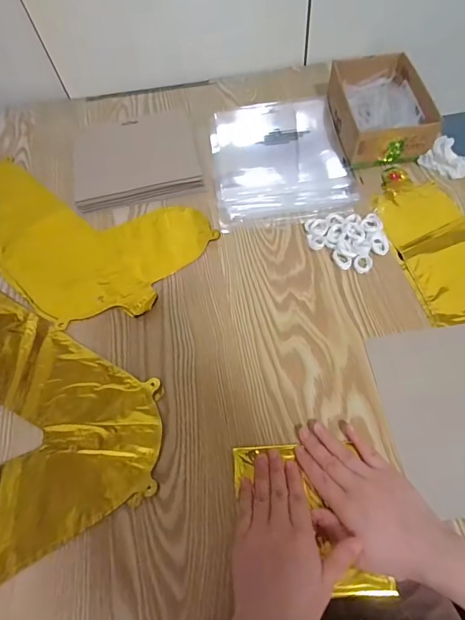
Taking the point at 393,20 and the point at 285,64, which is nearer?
the point at 285,64

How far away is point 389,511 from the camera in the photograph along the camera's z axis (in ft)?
1.191

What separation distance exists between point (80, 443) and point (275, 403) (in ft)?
0.710

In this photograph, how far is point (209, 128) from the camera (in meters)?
0.644

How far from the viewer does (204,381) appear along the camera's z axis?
1.518 ft

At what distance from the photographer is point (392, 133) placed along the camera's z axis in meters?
0.549

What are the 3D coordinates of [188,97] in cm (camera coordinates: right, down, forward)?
(-8.2, -40.1, 71.1)

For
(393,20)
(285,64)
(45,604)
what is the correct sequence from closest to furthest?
(45,604)
(285,64)
(393,20)

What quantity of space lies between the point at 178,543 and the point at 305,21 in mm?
830

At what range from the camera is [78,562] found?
1.280 feet

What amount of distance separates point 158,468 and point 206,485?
0.177 feet

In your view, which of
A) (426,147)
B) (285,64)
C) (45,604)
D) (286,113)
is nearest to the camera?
(45,604)

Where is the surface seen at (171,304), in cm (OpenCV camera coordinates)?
(-7.9, -0.8, 51.1)

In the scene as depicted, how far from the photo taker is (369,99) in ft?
2.013

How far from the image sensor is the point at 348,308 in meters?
0.491

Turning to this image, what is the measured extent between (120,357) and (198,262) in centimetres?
16.2

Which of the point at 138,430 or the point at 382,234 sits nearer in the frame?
the point at 138,430

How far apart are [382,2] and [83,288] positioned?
0.853 metres

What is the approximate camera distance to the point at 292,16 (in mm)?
665

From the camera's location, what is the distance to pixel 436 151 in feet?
1.877

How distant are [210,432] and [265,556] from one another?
12.6 centimetres

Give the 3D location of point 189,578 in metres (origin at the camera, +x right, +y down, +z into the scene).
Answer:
(-0.039, 0.247, 0.376)

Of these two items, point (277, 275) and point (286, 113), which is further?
point (286, 113)
